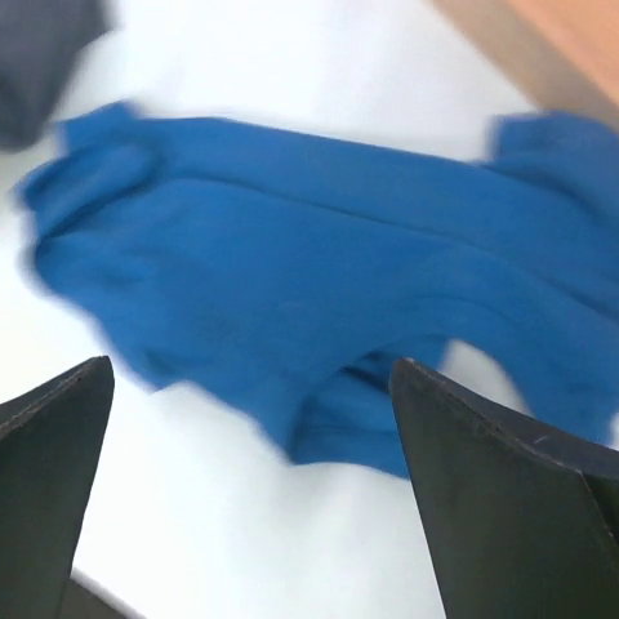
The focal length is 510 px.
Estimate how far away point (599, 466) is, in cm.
7.3
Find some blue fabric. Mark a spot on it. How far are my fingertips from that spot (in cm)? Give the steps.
Where the fingertips would meet: at (249, 369), depth ≈ 14.9 cm
Blue fabric: at (263, 265), depth ≈ 33.0 cm
Forward = object depth - fingertip depth = 33.0 - 14.9 = 18.1 cm
Right of the fingertips ≈ 0.8 cm
Down from the fingertips ≈ -4.8 cm
Total distance = sqrt(forward^2 + right^2 + down^2) = sqrt(18.1^2 + 0.8^2 + (-4.8)^2) = 18.7 cm
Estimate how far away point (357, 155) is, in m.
0.34
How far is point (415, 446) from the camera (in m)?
0.13
